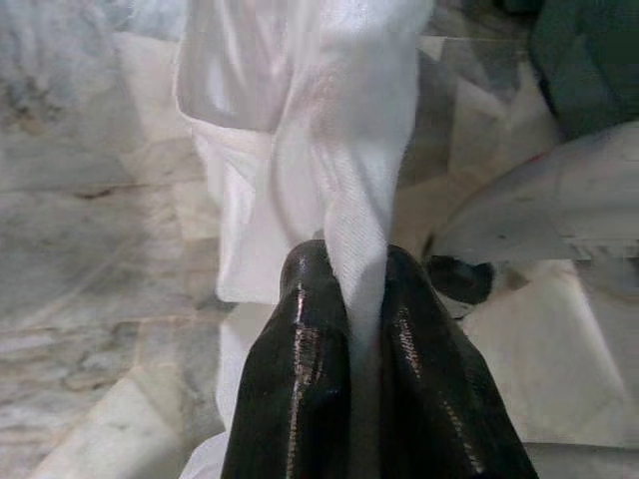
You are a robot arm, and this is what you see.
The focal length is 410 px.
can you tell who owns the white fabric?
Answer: No, the photo doesn't show who owns it.
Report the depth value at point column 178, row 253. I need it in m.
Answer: ~0.828 meters.
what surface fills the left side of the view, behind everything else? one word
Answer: Floor
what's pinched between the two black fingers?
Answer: A piece of white fabric is between the two black fingers.
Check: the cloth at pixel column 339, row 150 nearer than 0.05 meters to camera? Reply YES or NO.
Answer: NO.
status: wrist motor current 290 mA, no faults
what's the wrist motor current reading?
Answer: The wrist motor current is 290 mA.
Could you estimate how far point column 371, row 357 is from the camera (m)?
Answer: ~0.066 meters.
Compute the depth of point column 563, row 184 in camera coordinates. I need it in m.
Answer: ~0.314 meters.
